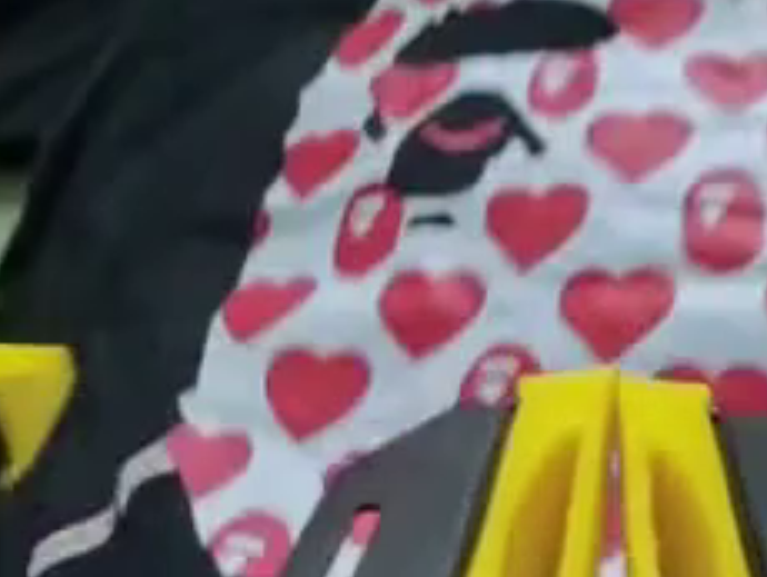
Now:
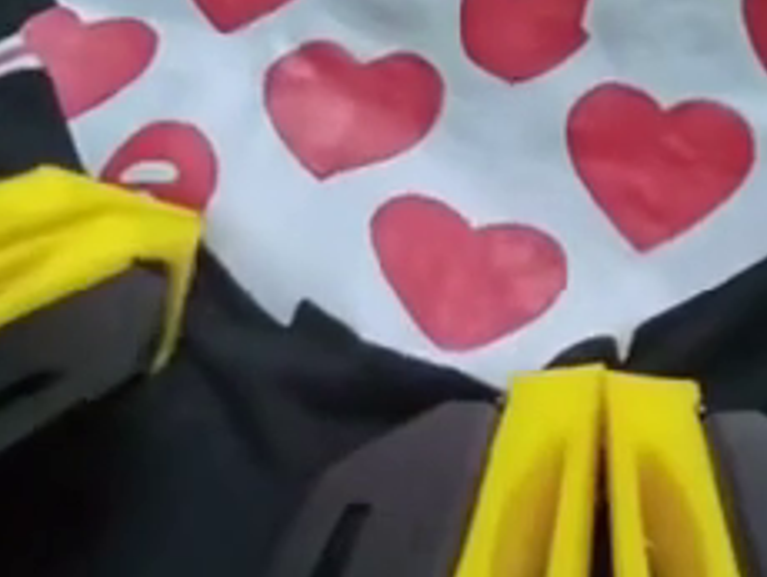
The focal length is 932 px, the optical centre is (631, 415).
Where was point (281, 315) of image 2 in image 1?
out of view
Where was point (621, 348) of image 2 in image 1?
out of view
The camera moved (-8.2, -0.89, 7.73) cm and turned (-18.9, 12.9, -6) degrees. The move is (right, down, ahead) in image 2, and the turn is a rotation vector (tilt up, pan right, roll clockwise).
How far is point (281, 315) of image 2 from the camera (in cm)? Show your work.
In image 1: out of view, so can't triangulate
Depth ~ 18.3 cm
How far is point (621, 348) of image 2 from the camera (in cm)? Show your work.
In image 1: out of view, so can't triangulate
Depth ~ 18.9 cm
